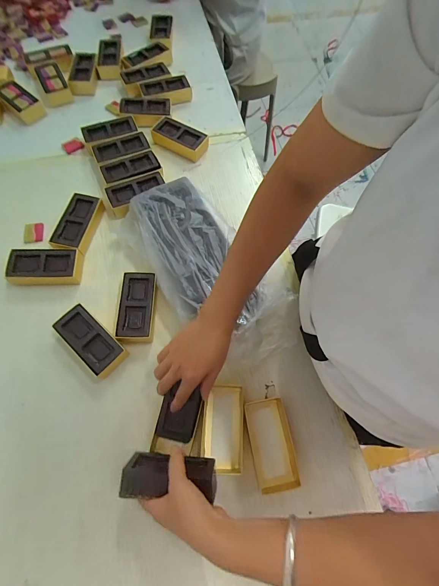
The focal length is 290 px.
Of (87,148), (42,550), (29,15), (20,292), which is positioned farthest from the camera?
(29,15)

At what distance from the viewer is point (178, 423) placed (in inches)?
16.11

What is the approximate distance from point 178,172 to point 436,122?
535 mm

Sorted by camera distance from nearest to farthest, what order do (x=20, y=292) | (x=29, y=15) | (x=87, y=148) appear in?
(x=20, y=292)
(x=87, y=148)
(x=29, y=15)

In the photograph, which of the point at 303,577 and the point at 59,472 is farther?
the point at 59,472

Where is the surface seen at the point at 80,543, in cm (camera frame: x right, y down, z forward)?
(-18.4, 33.1, 39.0)

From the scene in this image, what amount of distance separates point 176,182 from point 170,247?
0.148 metres

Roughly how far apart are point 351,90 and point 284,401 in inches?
15.78

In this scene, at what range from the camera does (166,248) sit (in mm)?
468

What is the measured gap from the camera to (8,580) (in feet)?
1.208

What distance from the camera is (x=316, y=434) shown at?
0.446m

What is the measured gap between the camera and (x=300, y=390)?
46.8 centimetres

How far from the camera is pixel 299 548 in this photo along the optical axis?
257 mm

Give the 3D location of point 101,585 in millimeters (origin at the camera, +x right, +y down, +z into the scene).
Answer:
(-149, 368, 371)

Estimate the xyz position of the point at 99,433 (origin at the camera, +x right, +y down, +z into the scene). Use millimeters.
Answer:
(-179, 208, 439)

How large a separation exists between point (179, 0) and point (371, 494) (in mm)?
1257

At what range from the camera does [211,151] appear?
2.136 feet

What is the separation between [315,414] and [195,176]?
19.61 inches

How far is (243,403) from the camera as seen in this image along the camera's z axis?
45.9 centimetres

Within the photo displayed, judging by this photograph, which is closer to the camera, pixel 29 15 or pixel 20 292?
pixel 20 292

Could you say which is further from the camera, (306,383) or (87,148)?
(87,148)

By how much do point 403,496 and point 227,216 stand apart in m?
1.180

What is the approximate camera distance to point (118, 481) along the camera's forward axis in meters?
0.417
